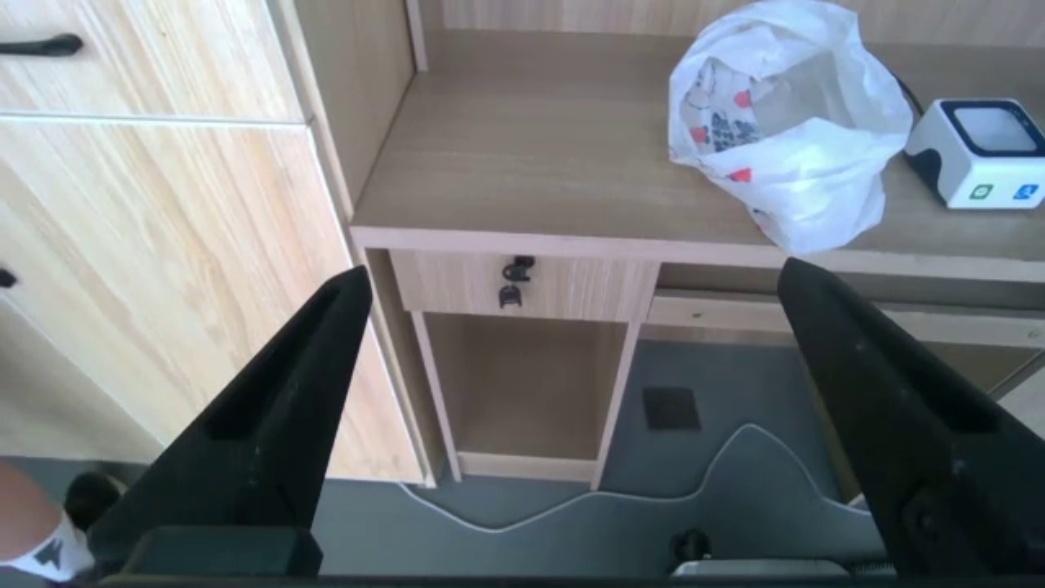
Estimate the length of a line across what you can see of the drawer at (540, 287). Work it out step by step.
True span ≈ 26.8 cm
Endpoints: (399, 281), (652, 292)
Span in pixels = √((652 − 399)² + (292 − 281)²) = 253 px
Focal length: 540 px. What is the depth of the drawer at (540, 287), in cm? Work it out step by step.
Distance from the camera = focal length × true span ÷ span in pixels = 540 × 26.8 ÷ 253 = 57.2 cm
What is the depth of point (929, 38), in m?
0.740
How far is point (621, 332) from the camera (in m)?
0.673
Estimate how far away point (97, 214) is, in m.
0.509
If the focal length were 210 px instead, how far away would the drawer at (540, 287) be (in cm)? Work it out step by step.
Distance from the camera = focal length × true span ÷ span in pixels = 210 × 26.8 ÷ 253 = 22.2 cm
